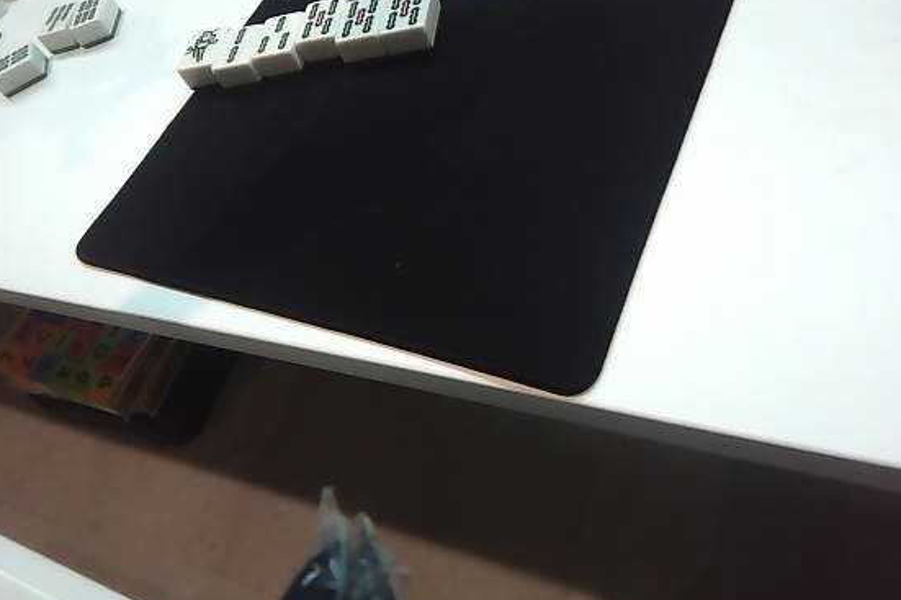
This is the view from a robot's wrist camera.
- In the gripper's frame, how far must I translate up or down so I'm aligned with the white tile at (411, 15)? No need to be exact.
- 4 centimetres down.
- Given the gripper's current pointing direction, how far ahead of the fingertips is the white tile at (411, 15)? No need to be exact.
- 43 centimetres forward.
